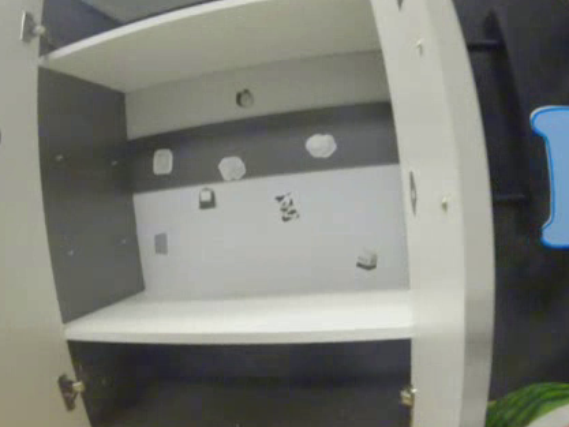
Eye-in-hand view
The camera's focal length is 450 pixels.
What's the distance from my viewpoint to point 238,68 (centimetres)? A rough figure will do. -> Roughly 72 centimetres
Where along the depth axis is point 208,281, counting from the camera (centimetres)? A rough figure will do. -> Roughly 76 centimetres
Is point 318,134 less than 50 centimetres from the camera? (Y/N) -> N
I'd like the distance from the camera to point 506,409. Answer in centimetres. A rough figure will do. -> Roughly 57 centimetres
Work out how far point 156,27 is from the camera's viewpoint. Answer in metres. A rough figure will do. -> Roughly 0.51 metres
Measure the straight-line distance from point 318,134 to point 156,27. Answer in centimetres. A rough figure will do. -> Roughly 32 centimetres
